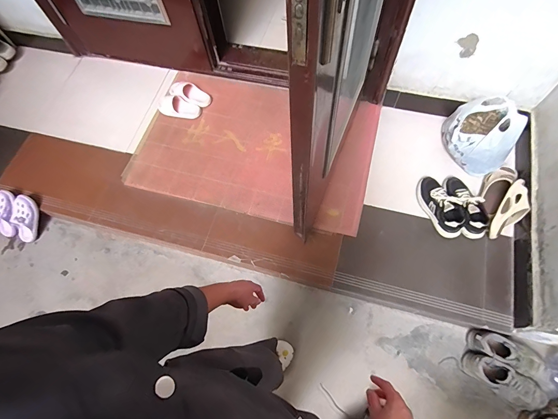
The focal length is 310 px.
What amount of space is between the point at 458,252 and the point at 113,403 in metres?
1.480

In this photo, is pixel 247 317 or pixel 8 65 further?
pixel 8 65

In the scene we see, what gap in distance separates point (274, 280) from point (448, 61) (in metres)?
1.242

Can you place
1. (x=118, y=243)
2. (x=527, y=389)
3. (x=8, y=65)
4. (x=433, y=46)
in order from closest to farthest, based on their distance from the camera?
1. (x=527, y=389)
2. (x=433, y=46)
3. (x=118, y=243)
4. (x=8, y=65)

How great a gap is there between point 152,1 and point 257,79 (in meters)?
0.641

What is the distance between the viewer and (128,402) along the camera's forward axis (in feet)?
0.679

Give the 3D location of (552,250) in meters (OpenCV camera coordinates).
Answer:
(0.998, 0.152, 1.145)

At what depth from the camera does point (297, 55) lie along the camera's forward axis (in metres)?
0.540

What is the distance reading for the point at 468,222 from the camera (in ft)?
4.344

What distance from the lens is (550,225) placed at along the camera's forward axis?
46.52 inches

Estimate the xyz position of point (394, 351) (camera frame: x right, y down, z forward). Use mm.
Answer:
(487, 604, 1316)

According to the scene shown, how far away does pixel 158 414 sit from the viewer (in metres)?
0.213

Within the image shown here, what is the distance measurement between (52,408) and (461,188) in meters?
1.563

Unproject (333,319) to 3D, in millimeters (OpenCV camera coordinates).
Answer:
(247, 497, 1398)

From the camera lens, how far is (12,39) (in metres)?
1.989

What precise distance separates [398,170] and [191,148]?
1.120 m

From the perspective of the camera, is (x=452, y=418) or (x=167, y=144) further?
(x=167, y=144)

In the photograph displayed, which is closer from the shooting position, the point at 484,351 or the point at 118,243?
the point at 484,351

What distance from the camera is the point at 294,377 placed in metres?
1.324

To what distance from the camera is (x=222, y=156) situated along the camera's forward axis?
65.61 inches

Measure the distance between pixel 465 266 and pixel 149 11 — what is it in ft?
6.472

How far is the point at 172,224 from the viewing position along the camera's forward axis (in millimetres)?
1514

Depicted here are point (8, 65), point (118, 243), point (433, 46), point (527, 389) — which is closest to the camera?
point (527, 389)
